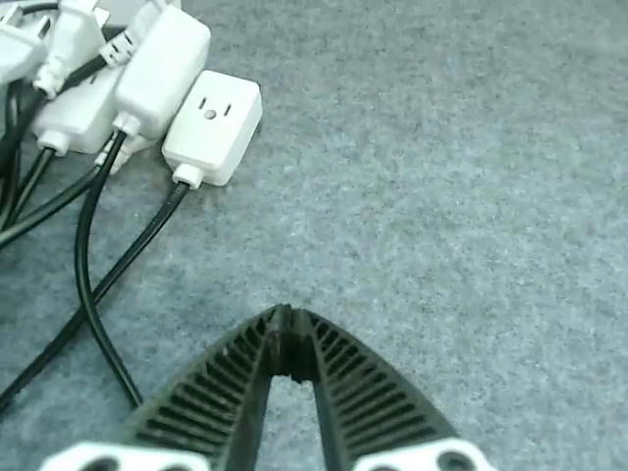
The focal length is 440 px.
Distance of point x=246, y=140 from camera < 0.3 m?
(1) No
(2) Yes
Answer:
2
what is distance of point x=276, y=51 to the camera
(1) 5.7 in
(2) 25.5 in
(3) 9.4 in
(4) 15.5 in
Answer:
3
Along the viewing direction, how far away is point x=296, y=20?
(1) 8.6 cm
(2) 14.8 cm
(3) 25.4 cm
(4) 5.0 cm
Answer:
3
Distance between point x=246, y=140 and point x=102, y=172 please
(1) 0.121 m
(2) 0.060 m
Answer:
2
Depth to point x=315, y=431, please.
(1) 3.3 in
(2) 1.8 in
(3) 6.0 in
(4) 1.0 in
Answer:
3
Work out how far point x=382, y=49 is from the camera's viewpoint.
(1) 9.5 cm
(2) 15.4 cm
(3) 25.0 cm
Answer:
3
